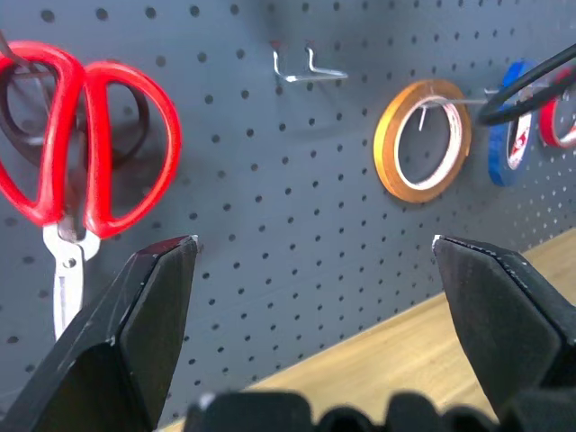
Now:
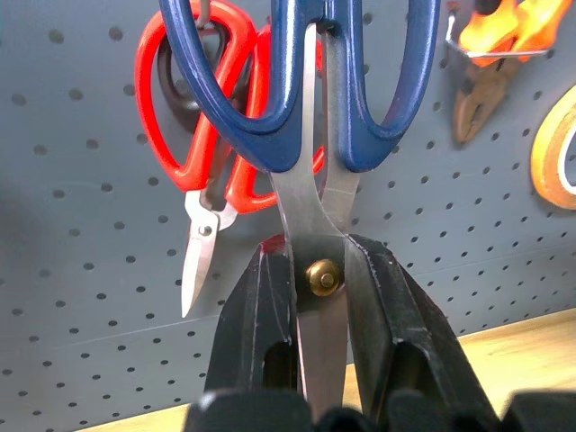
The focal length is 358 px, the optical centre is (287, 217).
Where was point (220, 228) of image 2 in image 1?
[85, 258]
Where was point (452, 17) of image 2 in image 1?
[275, 54]
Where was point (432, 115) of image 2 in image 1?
[279, 134]
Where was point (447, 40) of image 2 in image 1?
[276, 71]
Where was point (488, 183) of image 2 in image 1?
[344, 188]
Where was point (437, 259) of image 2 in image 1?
[318, 263]
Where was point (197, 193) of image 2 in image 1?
[54, 225]
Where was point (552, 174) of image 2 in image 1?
[393, 173]
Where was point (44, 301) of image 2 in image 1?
out of view
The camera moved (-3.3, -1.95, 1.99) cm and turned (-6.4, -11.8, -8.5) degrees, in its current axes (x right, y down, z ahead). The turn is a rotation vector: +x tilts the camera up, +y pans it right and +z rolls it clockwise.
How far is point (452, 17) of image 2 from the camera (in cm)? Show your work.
Match in image 1: (275, 54)
Lens distortion: small
Without the rotation = (275, 54) rotated by (6.4, 11.8, 8.5) degrees = (380, 4)
Parallax in x = 380 - 452 = -72 px
Pixels from centre = 380 - 287 = 93 px
Depth = (focal length * move right - pixels from centre * move ahead) / parallax = (358 * (-3.3) - 93 * 1.99) / (-72) = (-1181.4 - 185.07) / (-72) = -1366.47 / (-72) = 19.0 cm
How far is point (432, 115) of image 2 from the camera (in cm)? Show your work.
Match in image 1: (279, 134)
Lens distortion: small
Without the rotation = (279, 134) rotated by (6.4, 11.8, 8.5) degrees = (371, 94)
Parallax in x = 371 - 432 = -61 px
Pixels from centre = 371 - 287 = 84 px
Depth = (focal length * move right - pixels from centre * move ahead) / parallax = (358 * (-3.3) - 84 * 1.99) / (-61) = (-1181.4 - 167.16) / (-61) = -1348.56 / (-61) = 22.1 cm
